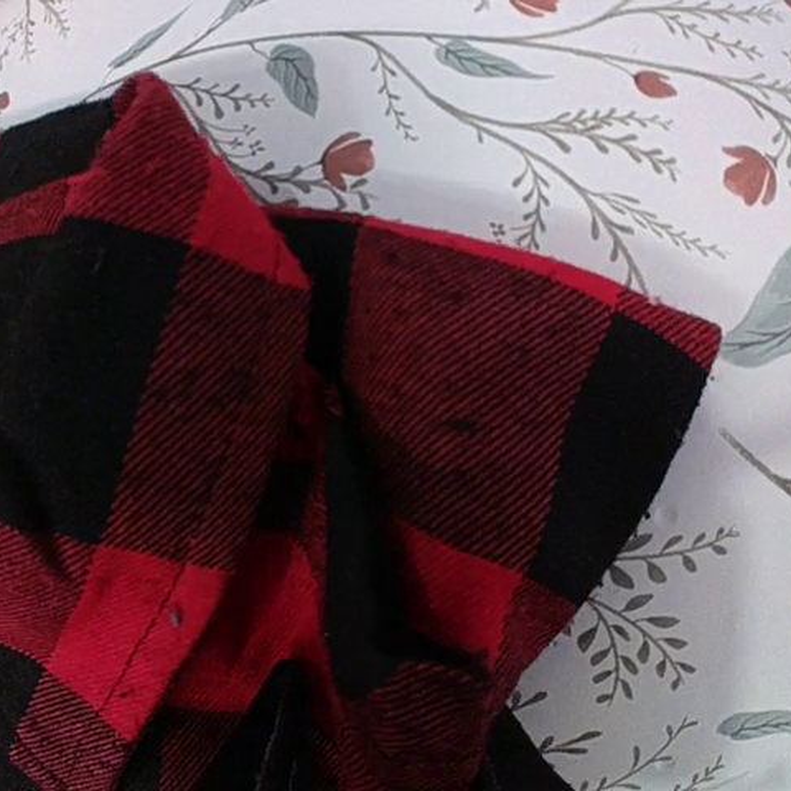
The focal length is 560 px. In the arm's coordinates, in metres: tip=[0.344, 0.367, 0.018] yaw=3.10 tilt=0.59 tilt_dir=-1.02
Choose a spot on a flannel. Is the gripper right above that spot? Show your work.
Flannel: at (168, 452)
Going straight down, the gripper lands at: (374, 680)
Gap right in the picture: about -0.016 m
Gap up in the picture: about 0.044 m
Picture right, in the arm's axes = (cos(yaw), sin(yaw)) = (cos(3.10), sin(3.10)) = (-0.999, 0.042)
Picture up, in the arm's axes = (-sin(yaw), cos(yaw)) = (-0.042, -0.999)
Move = gap right * picture right + gap up * picture up = -0.016 * (-0.999, 0.042) + 0.044 * (-0.042, -0.999) = (0.014, -0.045) m
Target = tip + move = (0.344, 0.367) + (0.014, -0.045) = (0.358, 0.322) m
Distance to move = sqrt(0.014^2 + (-0.045)^2) = 0.047 m
Lined up (within 0.02 m)? 0.047 >= 0.02, so no
